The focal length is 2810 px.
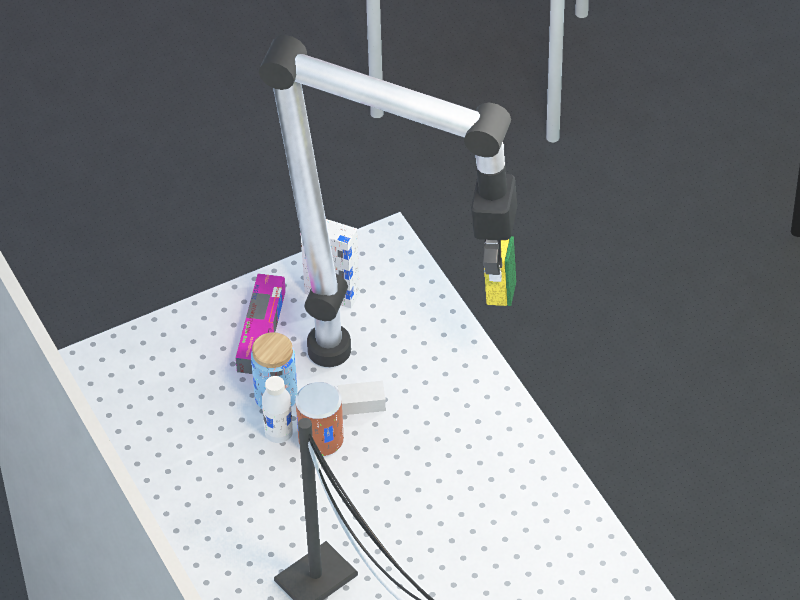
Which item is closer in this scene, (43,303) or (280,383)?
(280,383)

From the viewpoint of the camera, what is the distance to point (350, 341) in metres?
4.671

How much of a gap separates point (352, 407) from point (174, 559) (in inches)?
33.00

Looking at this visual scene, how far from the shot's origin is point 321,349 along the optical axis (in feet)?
15.277

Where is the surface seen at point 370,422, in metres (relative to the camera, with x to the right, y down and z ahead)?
(-0.048, 0.200, 4.601)

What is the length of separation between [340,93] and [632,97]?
1933 millimetres

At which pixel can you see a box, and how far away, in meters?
[260, 316], 4.698 meters

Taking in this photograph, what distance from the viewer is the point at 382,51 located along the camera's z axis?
6.120 m

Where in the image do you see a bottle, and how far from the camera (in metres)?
(277, 411), 4.513 metres

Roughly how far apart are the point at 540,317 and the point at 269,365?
47.92 inches

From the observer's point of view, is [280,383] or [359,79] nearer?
[359,79]

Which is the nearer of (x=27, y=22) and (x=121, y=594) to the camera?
(x=121, y=594)

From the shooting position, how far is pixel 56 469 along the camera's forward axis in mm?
4335

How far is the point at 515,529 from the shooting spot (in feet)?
14.629

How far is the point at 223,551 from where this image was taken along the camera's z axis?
4.442 m

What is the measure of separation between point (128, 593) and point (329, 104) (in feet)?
6.760

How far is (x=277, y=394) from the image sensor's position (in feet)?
14.740

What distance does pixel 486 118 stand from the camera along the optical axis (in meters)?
4.165

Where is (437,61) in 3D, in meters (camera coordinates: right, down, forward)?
(0.081, -0.517, 6.098)
